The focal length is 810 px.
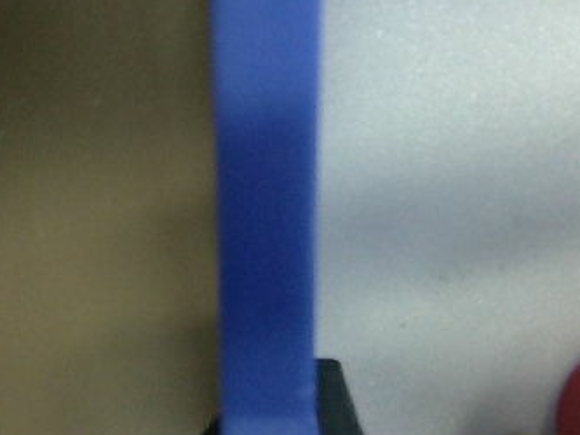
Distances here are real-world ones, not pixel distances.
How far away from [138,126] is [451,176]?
0.12 metres

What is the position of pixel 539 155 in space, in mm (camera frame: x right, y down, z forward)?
(94, -24, 318)

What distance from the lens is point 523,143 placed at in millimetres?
315

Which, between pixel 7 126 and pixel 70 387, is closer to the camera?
pixel 7 126

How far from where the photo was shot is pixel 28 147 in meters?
0.28

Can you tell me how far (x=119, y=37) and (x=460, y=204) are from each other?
144 millimetres

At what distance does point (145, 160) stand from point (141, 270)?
4.3 cm

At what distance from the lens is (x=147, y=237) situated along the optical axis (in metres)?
0.30

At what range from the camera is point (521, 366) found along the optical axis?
34.5cm

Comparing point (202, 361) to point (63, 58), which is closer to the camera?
point (63, 58)

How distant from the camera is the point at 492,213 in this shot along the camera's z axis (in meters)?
0.32

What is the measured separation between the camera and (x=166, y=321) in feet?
1.02

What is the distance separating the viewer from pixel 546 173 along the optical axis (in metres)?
0.32

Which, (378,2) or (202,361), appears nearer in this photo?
(378,2)

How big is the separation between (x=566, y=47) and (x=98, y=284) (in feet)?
0.64

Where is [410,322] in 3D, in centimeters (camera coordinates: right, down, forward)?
(4.7, 4.1, 32.8)

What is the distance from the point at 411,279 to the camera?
32.3 cm

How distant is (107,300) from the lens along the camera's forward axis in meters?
0.30

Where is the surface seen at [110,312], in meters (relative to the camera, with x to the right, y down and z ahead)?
(-0.069, 0.036, 0.307)

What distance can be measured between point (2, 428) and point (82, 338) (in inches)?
1.91

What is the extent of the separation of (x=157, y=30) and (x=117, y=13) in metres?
0.01
